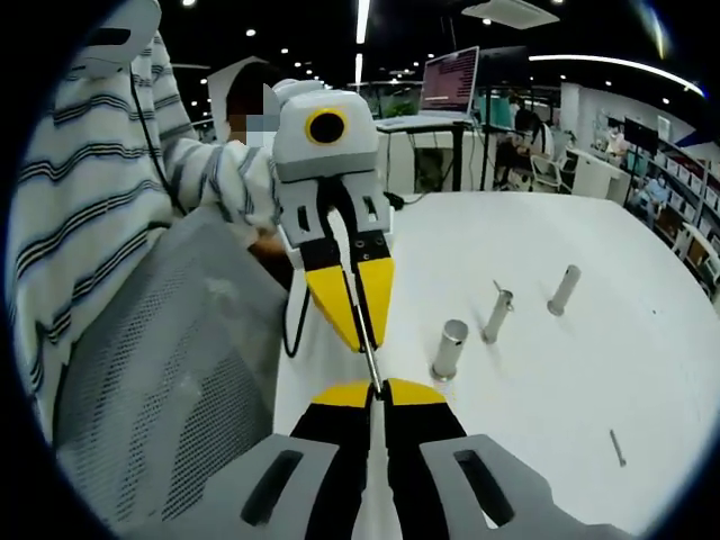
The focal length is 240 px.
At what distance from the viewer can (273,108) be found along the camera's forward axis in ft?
0.436

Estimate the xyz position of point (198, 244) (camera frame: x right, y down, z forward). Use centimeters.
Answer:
(-18.0, -3.2, 20.2)

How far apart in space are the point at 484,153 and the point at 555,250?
1.687 meters

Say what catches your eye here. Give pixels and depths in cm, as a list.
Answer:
- cotter pin (365,335): 11.7 cm

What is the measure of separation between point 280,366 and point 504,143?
236.9cm

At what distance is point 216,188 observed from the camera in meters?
0.229

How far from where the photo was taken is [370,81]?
4.049 metres

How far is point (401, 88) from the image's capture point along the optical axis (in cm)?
403.9

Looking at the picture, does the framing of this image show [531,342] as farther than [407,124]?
No

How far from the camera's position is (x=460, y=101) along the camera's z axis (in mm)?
504

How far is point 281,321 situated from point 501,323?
24.5cm

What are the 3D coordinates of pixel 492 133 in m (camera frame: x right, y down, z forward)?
(0.925, -1.088, 1.423)

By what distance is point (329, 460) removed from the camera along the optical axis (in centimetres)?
4.7

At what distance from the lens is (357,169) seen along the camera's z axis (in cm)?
16.5

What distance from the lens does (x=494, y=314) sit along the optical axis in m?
0.201

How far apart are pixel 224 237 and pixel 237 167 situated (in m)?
0.084

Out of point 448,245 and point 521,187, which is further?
point 521,187

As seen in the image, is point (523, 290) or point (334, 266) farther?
point (523, 290)
